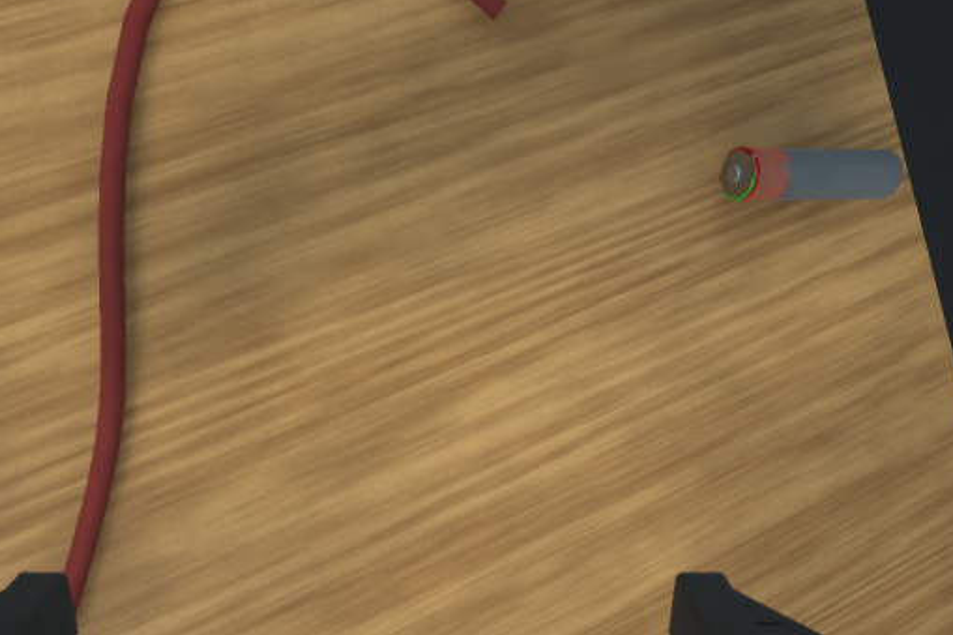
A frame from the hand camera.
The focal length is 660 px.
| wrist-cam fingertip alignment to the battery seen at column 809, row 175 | 11.3 centimetres to the right; 6.5 centimetres up |
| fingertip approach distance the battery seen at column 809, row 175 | 9.0 centimetres |
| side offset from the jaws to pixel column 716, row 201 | 9.1 centimetres to the right |
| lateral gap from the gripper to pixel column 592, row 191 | 5.4 centimetres to the right |
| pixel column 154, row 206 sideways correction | 5.4 centimetres to the left |
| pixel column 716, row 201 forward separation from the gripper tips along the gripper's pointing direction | 9.8 centimetres |
